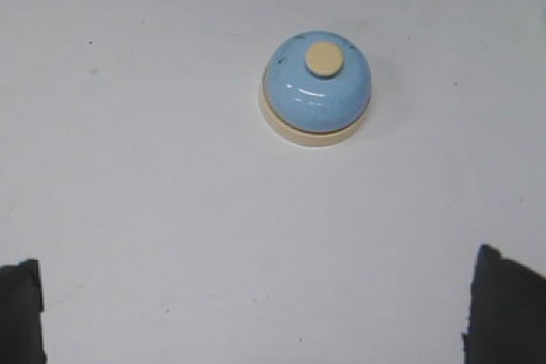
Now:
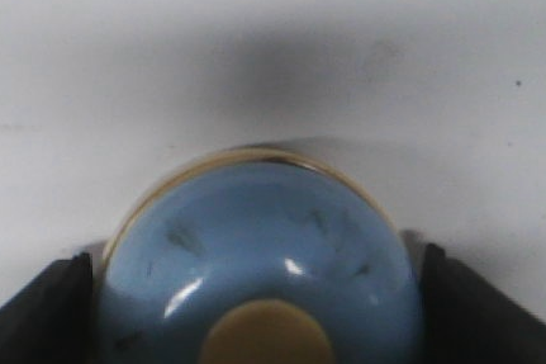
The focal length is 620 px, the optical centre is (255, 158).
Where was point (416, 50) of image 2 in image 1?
[370, 27]
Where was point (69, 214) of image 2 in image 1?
[245, 64]
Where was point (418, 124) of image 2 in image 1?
[370, 49]
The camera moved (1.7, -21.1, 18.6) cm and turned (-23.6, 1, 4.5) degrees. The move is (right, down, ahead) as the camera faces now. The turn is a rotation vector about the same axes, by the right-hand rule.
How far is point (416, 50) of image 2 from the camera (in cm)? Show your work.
Match in image 1: (370, 27)
Lens distortion: small
Without the rotation = (370, 27) rotated by (23.6, -1, -4.5) degrees = (357, -294)
Disparity in y = -294 − 50 = -344 px
Pixels from centre = -294 − 158 = -452 px
Depth = (focal length × move down − pixels from centre × move ahead) / disparity = (620 × (-21.1) − (-452) × 18.6) / (-344) = (-13082 − (-8407.2)) / (-344) = -4674.8 / (-344) = 13.6 cm
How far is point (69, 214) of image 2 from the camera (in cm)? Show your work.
Match in image 1: (245, 64)
Lens distortion: small
Without the rotation = (245, 64) rotated by (23.6, -1, -4.5) degrees = (212, -231)
Disparity in y = -231 − 214 = -445 px
Pixels from centre = -231 − 158 = -389 px
Depth = (focal length × move down − pixels from centre × move ahead) / disparity = (620 × (-21.1) − (-389) × 18.6) / (-445) = (-13082 − (-7235.4)) / (-445) = -5846.6 / (-445) = 13.1 cm
